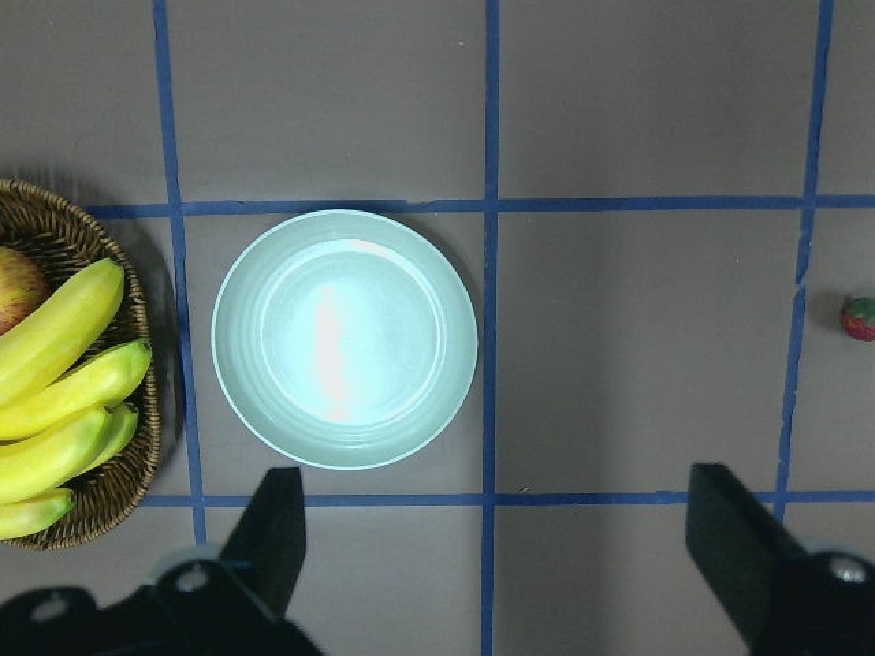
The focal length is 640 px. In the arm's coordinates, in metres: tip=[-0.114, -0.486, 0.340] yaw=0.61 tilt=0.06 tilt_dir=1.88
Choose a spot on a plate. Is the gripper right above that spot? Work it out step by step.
Plate: at (345, 331)
Where the gripper would land: (467, 311)
Error right in the image ≈ -0.094 m
Error up in the image ≈ -0.016 m
Image right, in the arm's axes = (cos(yaw), sin(yaw)) = (cos(0.61), sin(0.61)) = (0.820, 0.573)
Image up, in the arm's axes = (-sin(yaw), cos(yaw)) = (-0.573, 0.820)
Move = error right × image right + error up × image up = -0.094 × (0.820, 0.573) + (-0.016) × (-0.573, 0.820) = (-0.068, -0.067) m
New position = tip + move = (-0.114, -0.486) + (-0.068, -0.067) = (-0.182, -0.553) m
Distance to move = √((-0.068)² + (-0.067)²) = 0.095 m
Lined up (within 0.02 m)? 0.095 ≥ 0.02, so no
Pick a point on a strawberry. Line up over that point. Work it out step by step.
Strawberry: at (852, 313)
Where the gripper would land: (467, 311)
Error right in the image ≈ 0.288 m
Error up in the image ≈ -0.006 m
Image right, in the arm's axes = (cos(yaw), sin(yaw)) = (cos(0.61), sin(0.61)) = (0.820, 0.573)
Image up, in the arm's axes = (-sin(yaw), cos(yaw)) = (-0.573, 0.820)
Move = error right × image right + error up × image up = 0.288 × (0.820, 0.573) + (-0.006) × (-0.573, 0.820) = (0.240, 0.160) m
New position = tip + move = (-0.114, -0.486) + (0.240, 0.160) = (0.126, -0.326) m
Distance to move = √(0.240² + 0.160²) = 0.288 m
Already lined up (within 0.02 m)? 0.288 ≥ 0.02, so no
